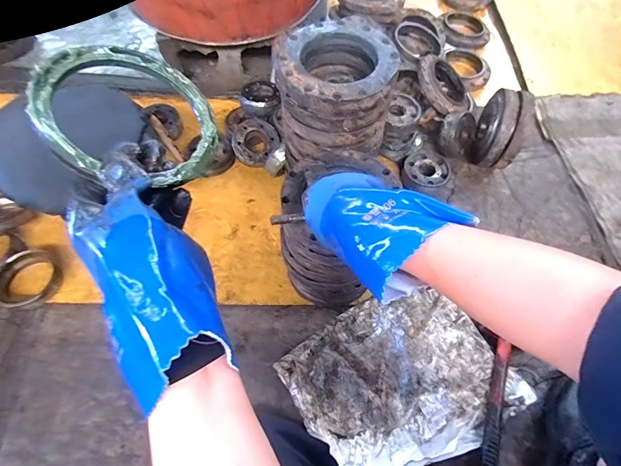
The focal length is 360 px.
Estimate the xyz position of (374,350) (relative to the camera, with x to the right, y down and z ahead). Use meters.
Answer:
(0.135, 0.247, 0.761)

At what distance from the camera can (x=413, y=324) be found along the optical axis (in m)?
0.754

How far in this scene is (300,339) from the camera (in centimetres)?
78.4

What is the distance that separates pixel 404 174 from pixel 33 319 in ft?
3.044

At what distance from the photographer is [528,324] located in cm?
25.5

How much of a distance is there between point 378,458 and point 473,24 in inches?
53.79

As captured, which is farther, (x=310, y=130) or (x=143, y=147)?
(x=310, y=130)

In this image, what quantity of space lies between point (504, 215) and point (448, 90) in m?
0.443

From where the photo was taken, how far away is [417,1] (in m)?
1.422

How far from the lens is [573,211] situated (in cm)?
92.4

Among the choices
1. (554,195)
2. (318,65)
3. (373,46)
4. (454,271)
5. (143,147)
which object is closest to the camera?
(454,271)

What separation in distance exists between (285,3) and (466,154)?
0.620m

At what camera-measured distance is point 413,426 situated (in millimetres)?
677

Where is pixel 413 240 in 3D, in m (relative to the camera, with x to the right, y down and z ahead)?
(0.087, 0.007, 0.308)

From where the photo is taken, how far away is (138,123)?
0.703 m

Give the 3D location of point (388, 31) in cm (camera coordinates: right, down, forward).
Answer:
(23.3, -60.3, 107.9)

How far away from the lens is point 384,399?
0.717 meters

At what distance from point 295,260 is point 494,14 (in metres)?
1.310

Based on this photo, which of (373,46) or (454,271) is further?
(373,46)

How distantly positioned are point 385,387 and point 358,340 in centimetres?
10.5

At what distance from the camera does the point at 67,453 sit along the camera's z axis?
0.679 meters

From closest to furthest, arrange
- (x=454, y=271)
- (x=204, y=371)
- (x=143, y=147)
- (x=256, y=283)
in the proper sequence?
(x=204, y=371) < (x=454, y=271) < (x=143, y=147) < (x=256, y=283)

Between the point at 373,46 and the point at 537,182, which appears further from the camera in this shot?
the point at 537,182
